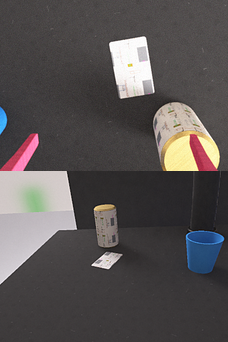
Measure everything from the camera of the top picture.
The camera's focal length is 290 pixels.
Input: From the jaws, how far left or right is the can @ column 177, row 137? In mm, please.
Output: Estimate: 59 mm right.
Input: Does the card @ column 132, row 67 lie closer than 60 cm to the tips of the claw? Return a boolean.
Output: True
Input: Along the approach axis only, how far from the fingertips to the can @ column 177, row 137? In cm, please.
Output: 15.2 cm along the approach axis.
